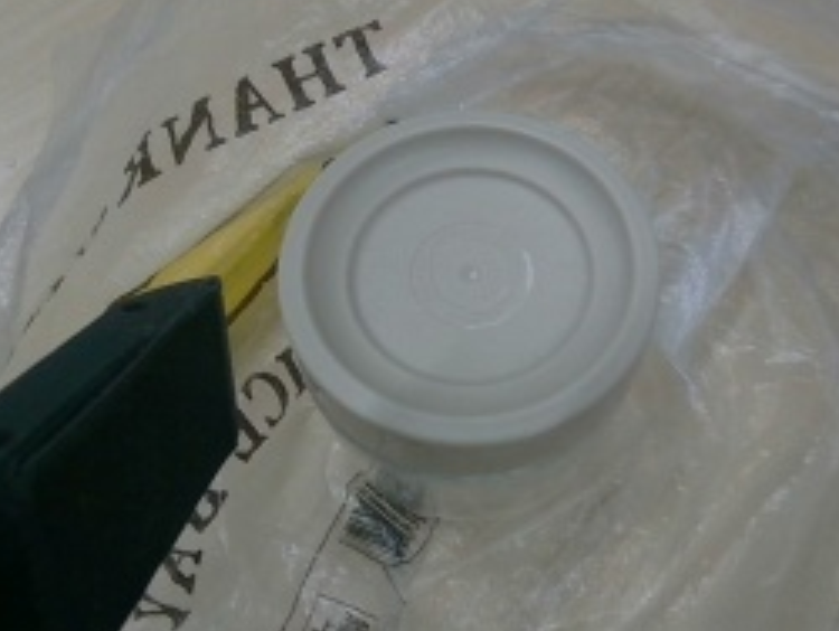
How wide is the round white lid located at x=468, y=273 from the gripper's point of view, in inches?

3.0 in

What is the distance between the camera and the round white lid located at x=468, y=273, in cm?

15.5 cm

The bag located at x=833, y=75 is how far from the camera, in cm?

21.6 cm

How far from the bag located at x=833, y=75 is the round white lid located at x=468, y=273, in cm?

13.4 cm

